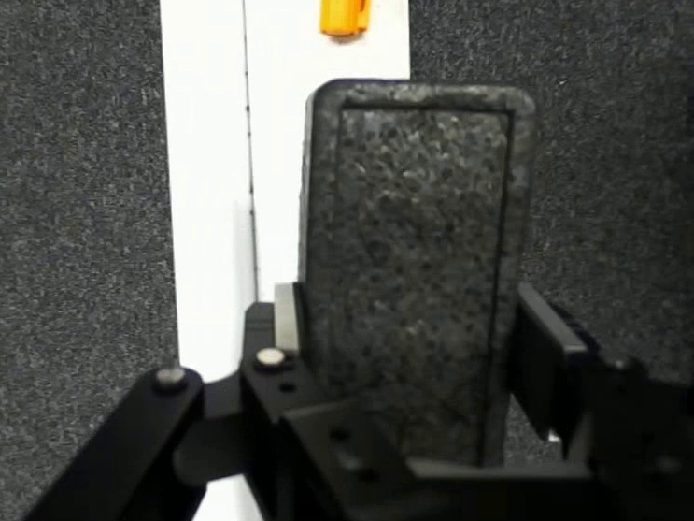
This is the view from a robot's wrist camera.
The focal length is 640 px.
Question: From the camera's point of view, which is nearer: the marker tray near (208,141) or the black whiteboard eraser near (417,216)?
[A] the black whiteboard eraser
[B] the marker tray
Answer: [A]

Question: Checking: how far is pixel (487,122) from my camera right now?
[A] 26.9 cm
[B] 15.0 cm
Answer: [B]

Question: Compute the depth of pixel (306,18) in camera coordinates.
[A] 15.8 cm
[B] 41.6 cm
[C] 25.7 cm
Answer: [C]

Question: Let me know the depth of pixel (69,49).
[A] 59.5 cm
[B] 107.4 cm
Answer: [B]

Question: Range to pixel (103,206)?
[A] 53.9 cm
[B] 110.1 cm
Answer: [B]

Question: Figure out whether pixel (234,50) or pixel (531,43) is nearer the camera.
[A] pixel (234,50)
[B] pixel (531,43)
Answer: [A]

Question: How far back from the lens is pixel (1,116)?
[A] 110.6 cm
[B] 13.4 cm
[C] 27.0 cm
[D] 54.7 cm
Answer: [A]

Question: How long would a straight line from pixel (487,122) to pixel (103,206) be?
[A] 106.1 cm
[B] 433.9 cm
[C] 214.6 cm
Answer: [A]

